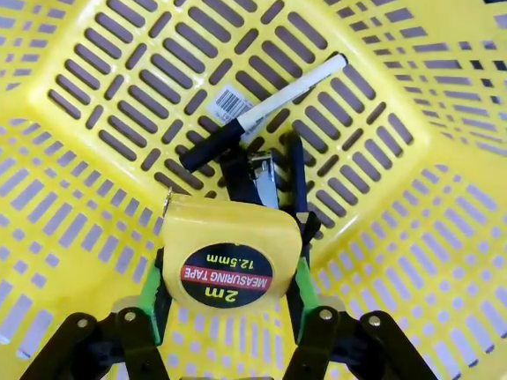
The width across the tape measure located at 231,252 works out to 5.1 cm.
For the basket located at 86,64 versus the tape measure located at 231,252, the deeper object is the basket.
